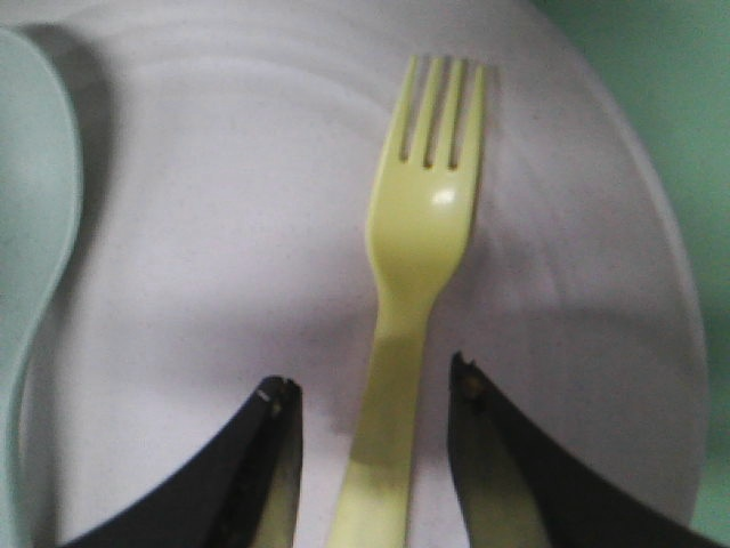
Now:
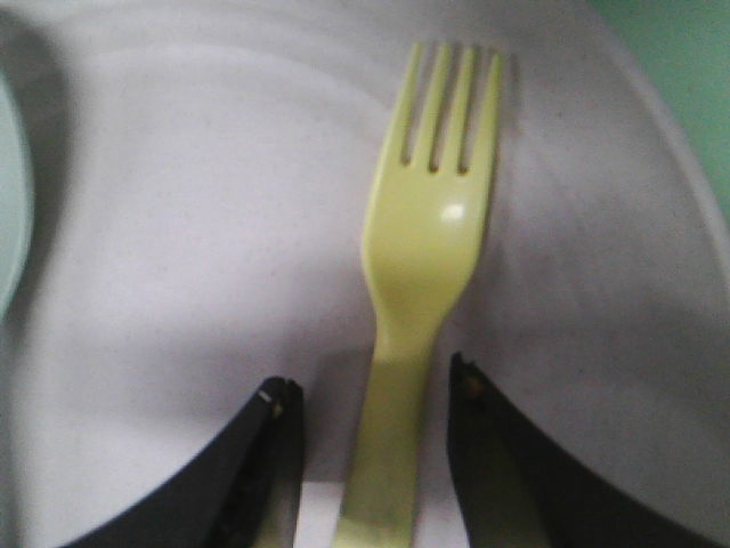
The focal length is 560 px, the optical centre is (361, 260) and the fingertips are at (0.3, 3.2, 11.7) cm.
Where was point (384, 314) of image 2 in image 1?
[385, 292]
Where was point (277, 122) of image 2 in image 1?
[293, 125]
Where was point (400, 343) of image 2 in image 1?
[399, 318]
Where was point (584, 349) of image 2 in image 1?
[561, 326]
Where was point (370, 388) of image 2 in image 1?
[372, 361]
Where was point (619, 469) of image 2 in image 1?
[591, 428]
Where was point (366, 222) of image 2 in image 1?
[370, 211]
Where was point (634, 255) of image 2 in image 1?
[602, 241]
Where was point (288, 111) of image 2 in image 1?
[302, 115]
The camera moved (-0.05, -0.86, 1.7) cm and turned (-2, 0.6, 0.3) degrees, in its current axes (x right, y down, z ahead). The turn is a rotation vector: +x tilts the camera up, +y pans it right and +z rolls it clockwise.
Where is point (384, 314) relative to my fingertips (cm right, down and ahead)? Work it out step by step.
Same point in image 1: (385, 292)
Lens distortion: small
With the camera's turn undone = (385, 292) rotated by (2, -0.6, -0.3) degrees = (379, 272)
Disparity in y = 272 - 314 = -42 px
Pixels from centre = 272 - 260 = 12 px
Depth = (focal length * move down - pixels from centre * move ahead) / disparity = (560 * (-0.86) - 12 * 1.7) / (-42) = (-481.6 - 20.4) / (-42) = -502 / (-42) = 12.0 cm
Right of the camera = (x - centre x) * depth / focal length = (384 - 361) * 12.0 / 560 = 0.5 cm
Down from the camera = (y - centre y) * depth / focal length = (314 - 260) * 12.0 / 560 = 1.2 cm
Offset = (right, down, depth) - fingertips = (0.5, 1.2, 12.0) - (0.3, 3.2, 11.7) = (0.2, -2.0, 0.3) cm
Would closing now pinch that exact spot? maybe
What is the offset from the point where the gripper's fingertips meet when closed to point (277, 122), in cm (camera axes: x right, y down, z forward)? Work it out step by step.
Same point in image 1: (293, 125)
Lens distortion: small
With the camera's turn undone = (293, 125) rotated by (2, -0.6, -0.3) degrees = (286, 104)
Disparity in y = 104 - 122 = -18 px
Pixels from centre = 104 - 260 = -156 px
Depth = (focal length * move down - pixels from centre * move ahead) / disparity = (560 * (-0.86) - (-156) * 1.7) / (-18) = (-481.6 - (-265.2)) / (-18) = -216.4 / (-18) = 12.0 cm
Right of the camera = (x - centre x) * depth / focal length = (277 - 361) * 12.0 / 560 = -1.8 cm
Down from the camera = (y - centre y) * depth / focal length = (122 - 260) * 12.0 / 560 = -3.0 cm
Offset = (right, down, depth) - fingertips = (-1.8, -3.0, 12.0) - (0.3, 3.2, 11.7) = (-2.1, -6.2, 0.3) cm
Would closing now pinch that exact spot? no
